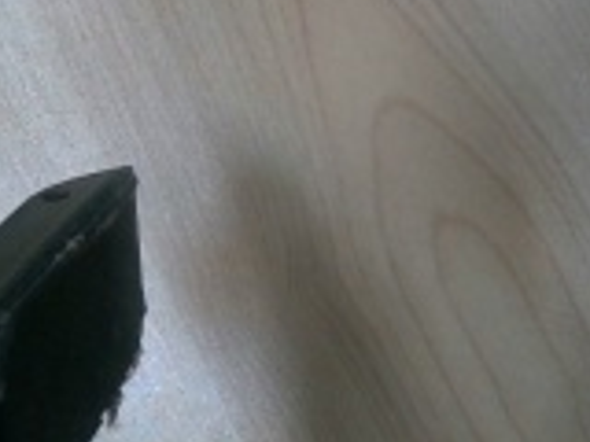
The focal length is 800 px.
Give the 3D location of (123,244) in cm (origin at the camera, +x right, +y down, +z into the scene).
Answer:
(-1.9, 0.3, 9.4)

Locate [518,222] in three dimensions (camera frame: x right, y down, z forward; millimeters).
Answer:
(38, 0, 134)

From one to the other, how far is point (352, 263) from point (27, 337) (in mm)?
71

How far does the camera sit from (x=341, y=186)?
0.135 m

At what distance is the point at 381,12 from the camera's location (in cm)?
13.4

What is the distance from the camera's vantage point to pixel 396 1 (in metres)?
0.133

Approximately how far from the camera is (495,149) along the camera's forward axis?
13.3cm

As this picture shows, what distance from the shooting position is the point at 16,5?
13.7cm

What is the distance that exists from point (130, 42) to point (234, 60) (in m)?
0.018

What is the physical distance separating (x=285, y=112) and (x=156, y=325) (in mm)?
42

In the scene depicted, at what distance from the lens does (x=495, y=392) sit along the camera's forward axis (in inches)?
5.31

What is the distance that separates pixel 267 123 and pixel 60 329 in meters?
0.065

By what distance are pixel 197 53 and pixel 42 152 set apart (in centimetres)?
3.1

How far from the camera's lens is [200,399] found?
0.451ft

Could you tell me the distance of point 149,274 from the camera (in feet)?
0.450

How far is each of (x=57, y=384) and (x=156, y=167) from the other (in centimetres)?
6.3

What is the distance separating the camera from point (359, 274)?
135 mm

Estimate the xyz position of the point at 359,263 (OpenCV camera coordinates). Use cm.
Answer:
(1.1, 0.7, 13.5)
